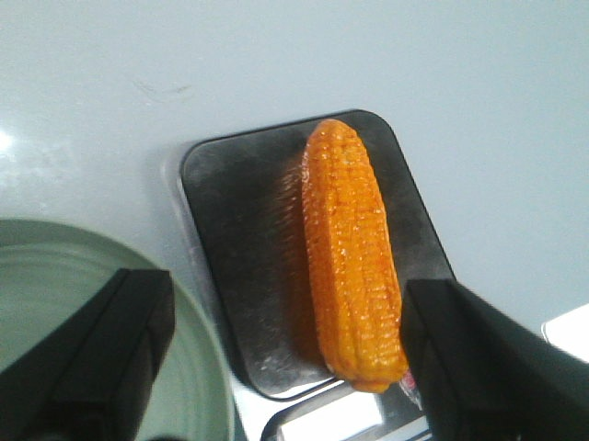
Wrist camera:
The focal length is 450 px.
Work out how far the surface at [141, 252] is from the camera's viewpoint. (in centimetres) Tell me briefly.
Roughly 22.6 centimetres from the viewpoint.
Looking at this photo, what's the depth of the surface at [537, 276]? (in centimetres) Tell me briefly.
Roughly 33.5 centimetres.
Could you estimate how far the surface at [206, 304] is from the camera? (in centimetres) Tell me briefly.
About 23.4 centimetres.
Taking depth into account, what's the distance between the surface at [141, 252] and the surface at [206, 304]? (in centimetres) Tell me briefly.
approx 4.3 centimetres
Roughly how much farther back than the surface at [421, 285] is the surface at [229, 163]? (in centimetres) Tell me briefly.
The surface at [229, 163] is 14.1 centimetres farther back.
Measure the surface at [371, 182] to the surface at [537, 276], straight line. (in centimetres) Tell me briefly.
About 18.6 centimetres.
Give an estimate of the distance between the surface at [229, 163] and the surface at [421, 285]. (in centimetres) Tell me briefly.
Roughly 16.0 centimetres in a straight line.
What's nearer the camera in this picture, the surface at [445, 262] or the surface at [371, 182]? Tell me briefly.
The closer one is the surface at [371, 182].
